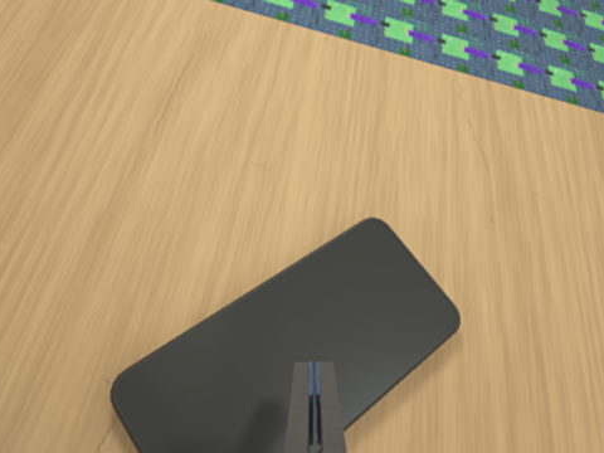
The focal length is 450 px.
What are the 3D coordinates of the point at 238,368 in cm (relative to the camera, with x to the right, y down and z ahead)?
(-2.5, 5.7, 18.1)

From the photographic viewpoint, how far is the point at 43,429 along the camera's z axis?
0.550 ft

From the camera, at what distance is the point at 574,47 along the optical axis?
1.684 metres

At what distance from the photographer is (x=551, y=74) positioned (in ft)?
5.179

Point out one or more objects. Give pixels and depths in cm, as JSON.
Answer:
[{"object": "phone", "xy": [278, 325], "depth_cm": 19.2}]

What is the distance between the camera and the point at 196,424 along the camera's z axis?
0.169 meters

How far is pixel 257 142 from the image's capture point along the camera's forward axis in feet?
0.797

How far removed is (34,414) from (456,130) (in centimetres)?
25.7

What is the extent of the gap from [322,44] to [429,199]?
124 millimetres

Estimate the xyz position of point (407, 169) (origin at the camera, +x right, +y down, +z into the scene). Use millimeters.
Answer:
(61, -33, 254)

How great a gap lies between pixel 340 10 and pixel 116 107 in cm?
146.1

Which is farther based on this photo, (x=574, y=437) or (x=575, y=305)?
(x=575, y=305)

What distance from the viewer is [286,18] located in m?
1.446

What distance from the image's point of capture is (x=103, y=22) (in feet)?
0.858

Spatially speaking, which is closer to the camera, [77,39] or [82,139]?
[82,139]

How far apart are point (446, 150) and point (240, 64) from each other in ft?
0.435

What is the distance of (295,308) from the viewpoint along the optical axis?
19.6cm
